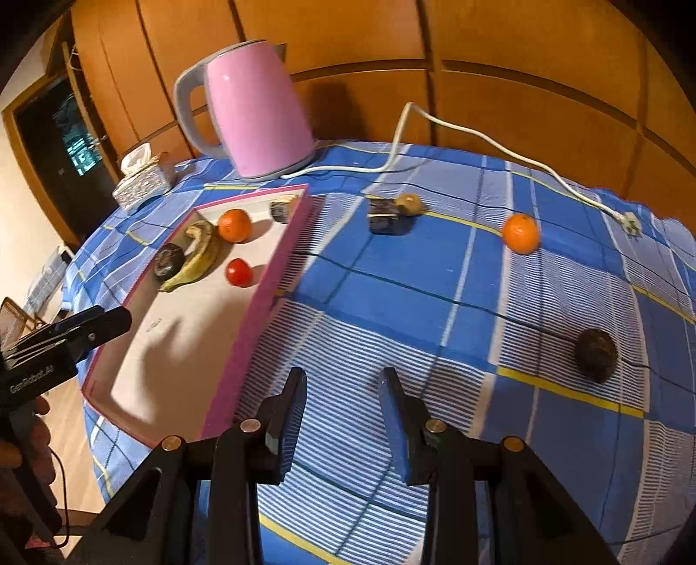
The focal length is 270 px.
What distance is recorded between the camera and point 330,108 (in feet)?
1.391

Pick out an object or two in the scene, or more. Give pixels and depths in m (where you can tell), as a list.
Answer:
- orange (520, 233): 0.204 m
- dark fruit (596, 354)
- checked tablecloth (391, 330): 0.192 m

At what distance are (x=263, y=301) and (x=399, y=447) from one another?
0.161m

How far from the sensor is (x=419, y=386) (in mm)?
163

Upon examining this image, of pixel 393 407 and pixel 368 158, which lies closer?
pixel 393 407

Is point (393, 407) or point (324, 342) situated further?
point (324, 342)

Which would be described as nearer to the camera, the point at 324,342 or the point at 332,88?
the point at 324,342

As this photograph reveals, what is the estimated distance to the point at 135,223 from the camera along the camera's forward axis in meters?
0.458

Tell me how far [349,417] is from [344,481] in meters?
0.042

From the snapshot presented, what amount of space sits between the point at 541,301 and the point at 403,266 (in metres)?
0.129

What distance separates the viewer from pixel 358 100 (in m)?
0.391

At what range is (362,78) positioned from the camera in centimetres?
35.1

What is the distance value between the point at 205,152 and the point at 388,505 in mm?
506

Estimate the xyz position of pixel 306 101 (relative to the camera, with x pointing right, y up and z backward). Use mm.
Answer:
(-74, 413, -427)

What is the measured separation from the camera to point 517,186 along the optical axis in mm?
279

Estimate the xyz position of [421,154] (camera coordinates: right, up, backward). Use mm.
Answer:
(125, 237, -365)

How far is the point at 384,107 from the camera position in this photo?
0.382 m

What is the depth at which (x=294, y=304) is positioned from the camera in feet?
0.704
